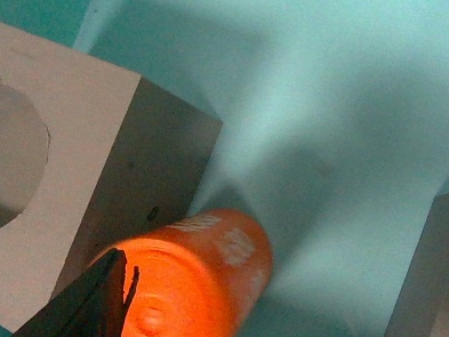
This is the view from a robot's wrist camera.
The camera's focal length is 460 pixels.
1. Which way is the orange cylinder near [186, 302] from the fingertips, left or right, and how far? (Unit: centimetres)
Left by 2.7 centimetres
2. up or down, end-effector frame, gripper line to the orange cylinder near [186, 302], how far
(Unit: centimetres)
Down by 3.1 centimetres
3. Give me the range from the camera to the orange cylinder near [186, 302]. (Unit: centimetres)
12.8 centimetres
